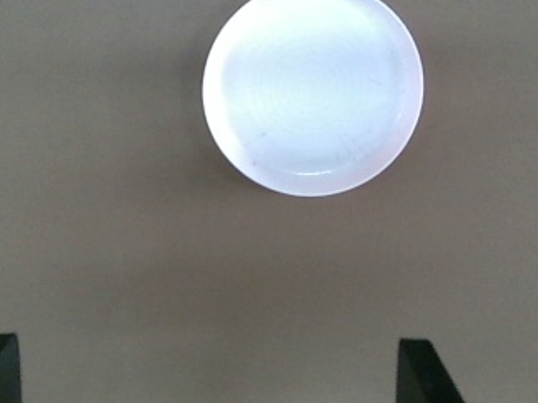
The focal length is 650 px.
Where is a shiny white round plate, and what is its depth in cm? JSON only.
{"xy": [313, 74], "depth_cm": 55.2}
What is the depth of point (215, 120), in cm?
55.0
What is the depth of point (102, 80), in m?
0.554
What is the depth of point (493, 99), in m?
0.563
